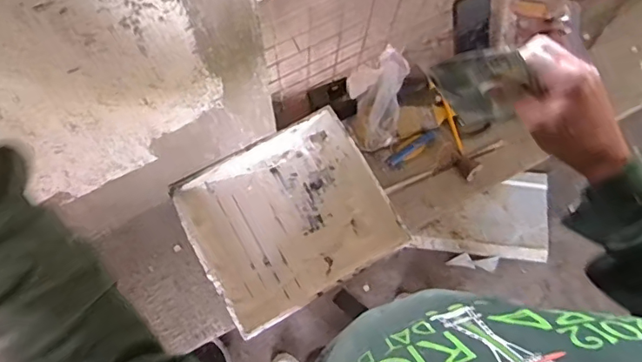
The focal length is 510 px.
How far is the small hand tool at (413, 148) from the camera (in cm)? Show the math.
Edge pixels: (388, 166), (436, 132)
Real size across the line of sight ≈ 11.4 cm
Size in the image = √((436 − 388)² + (166 − 132)²) = 59 px
Distance = focal length × real size / size in the image = 510 × 11.4 / 59 = 98.5 cm
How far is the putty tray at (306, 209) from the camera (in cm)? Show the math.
Edge pixels: (203, 269), (371, 171)
Real size across the line of sight ≈ 34.9 cm
Size in the image = √((371 − 203)² + (269 − 171)²) = 194 px
Distance = focal length × real size / size in the image = 510 × 34.9 / 194 = 91.7 cm
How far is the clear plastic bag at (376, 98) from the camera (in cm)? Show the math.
Edge pixels: (388, 44), (366, 151)
Real size across the line of sight ≈ 20.7 cm
Size in the image = √((388 − 366)² + (151 − 44)²) = 109 px
Distance = focal length × real size / size in the image = 510 × 20.7 / 109 = 96.9 cm
